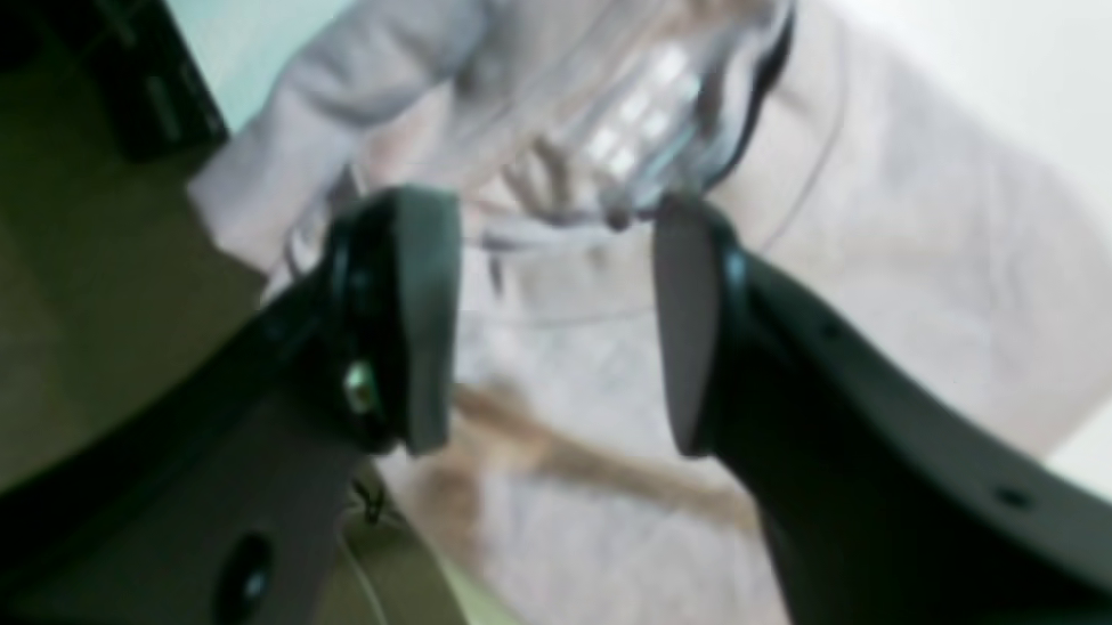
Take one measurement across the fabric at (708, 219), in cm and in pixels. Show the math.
Physical size: about 20.8 cm
Opposite edges: (400, 501), (892, 52)
Size in pixels = sqrt((892 - 400)^2 + (501 - 52)^2) = 666 px
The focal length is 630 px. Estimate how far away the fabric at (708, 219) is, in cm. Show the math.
Distance from the camera = focal length * physical size / size in pixels = 630 * 20.8 / 666 = 19.7 cm
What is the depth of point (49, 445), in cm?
90.0
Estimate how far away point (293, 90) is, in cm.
18.0
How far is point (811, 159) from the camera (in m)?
0.191
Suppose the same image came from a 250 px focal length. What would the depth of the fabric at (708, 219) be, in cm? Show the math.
Distance from the camera = focal length * physical size / size in pixels = 250 * 20.8 / 666 = 7.8 cm
